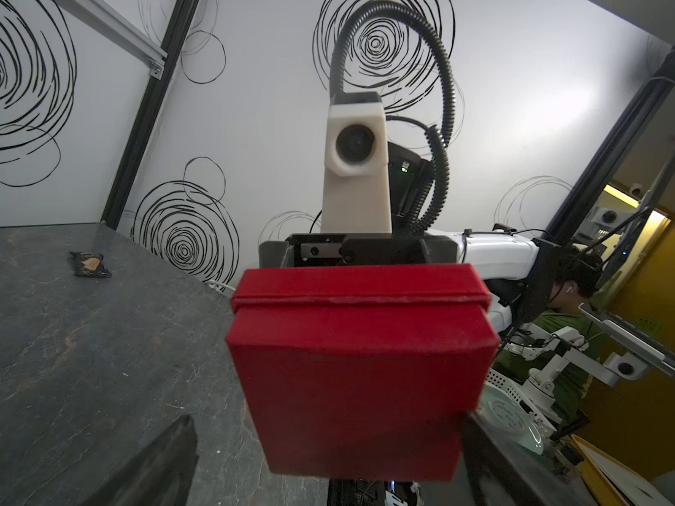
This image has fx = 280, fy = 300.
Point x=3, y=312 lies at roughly 0.36m from the camera.
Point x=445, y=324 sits 0.09m from the camera.
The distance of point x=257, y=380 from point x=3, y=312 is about 0.50m.
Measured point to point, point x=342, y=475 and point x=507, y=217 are 0.72m apart.
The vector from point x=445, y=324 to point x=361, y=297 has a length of 0.03m.
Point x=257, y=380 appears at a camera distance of 0.10m.
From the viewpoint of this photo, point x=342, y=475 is 0.12m away.
